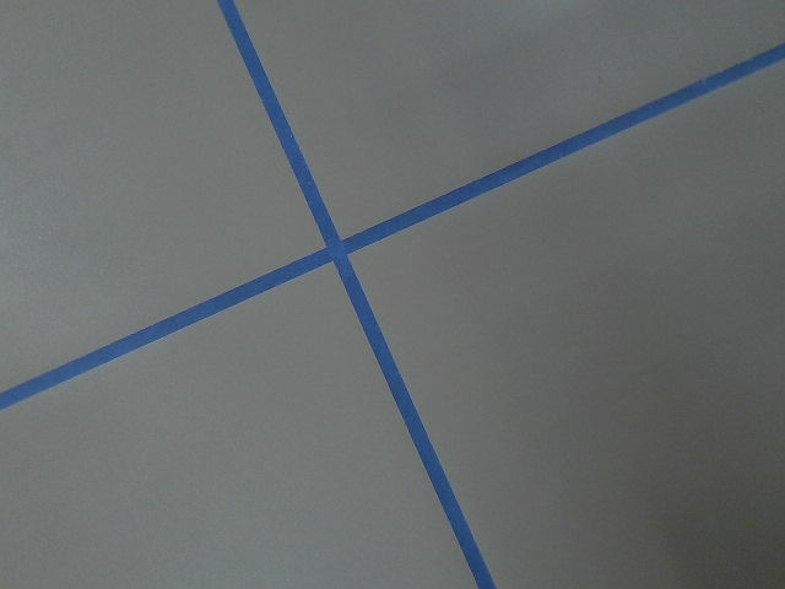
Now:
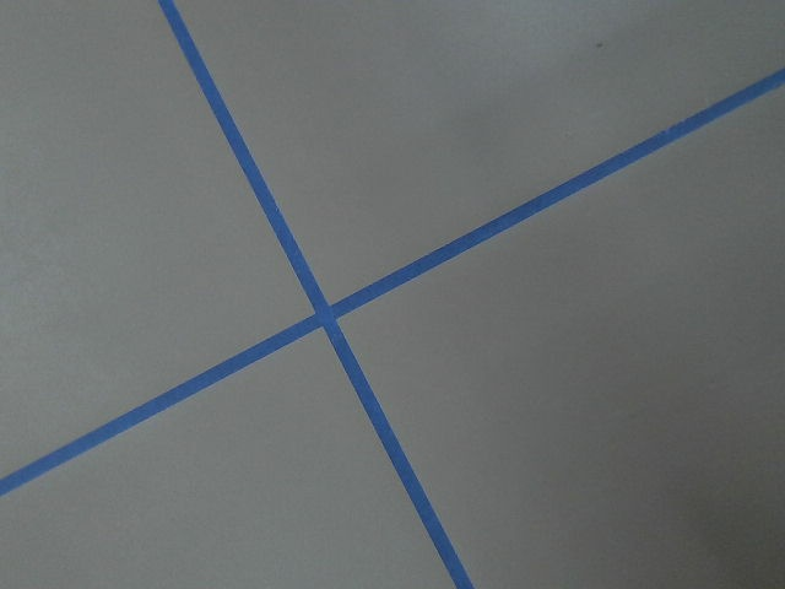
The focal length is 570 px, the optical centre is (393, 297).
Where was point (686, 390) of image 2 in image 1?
[700, 349]
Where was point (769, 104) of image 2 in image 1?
out of view
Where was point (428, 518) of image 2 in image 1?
[430, 461]
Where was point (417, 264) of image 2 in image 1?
[435, 202]
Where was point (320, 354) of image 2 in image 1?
[329, 288]
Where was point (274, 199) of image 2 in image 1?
[289, 124]
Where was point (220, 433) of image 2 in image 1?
[221, 363]
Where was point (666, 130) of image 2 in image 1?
[704, 80]
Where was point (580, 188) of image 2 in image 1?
[610, 134]
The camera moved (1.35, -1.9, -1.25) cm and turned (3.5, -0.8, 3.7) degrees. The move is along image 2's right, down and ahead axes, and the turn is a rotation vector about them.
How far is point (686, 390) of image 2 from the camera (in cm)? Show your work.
Match in image 1: (700, 349)
Lens distortion: small
Corrected for the turn = (700, 349) rotated by (-3.5, 0.8, -3.7) degrees = (716, 364)
Disparity in x = 716 - 686 = 30 px
Pixels from centre = 716 - 393 = 323 px
Depth = (focal length * move right - pixels from centre * move ahead) / disparity = (570 * 1.35 - 323 * (-1.25)) / 30 = (769.5 - (-403.75)) / 30 = 1173.25 / 30 = 39.1 cm
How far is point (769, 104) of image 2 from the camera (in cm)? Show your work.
Match in image 1: out of view, so can't triangulate
Estimated depth ~ 40.2 cm
